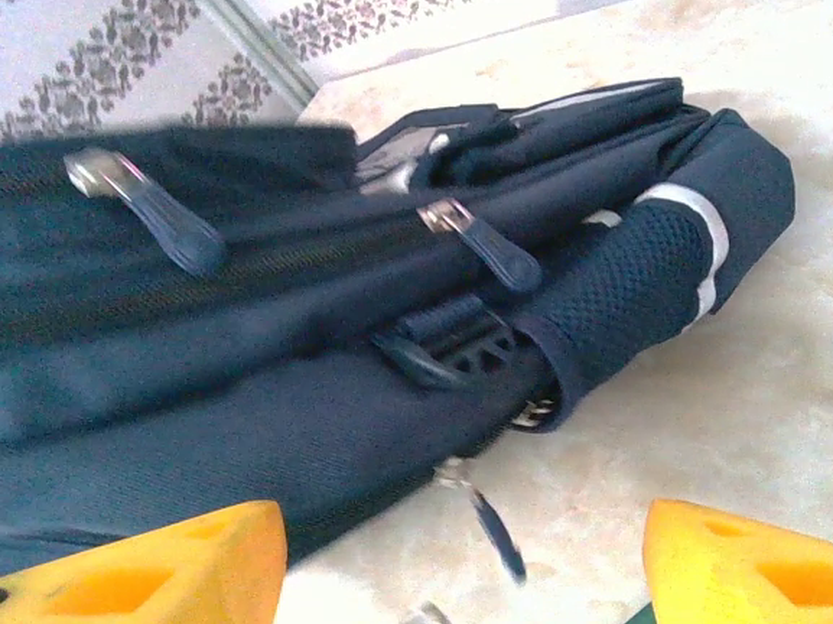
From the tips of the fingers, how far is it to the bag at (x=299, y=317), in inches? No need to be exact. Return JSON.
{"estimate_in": 4}

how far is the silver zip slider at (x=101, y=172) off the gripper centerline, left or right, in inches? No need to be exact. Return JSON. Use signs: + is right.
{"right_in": -4}

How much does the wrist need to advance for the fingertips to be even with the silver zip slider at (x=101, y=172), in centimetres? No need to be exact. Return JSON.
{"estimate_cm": 9}

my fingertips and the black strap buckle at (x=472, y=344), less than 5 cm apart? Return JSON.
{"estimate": false}

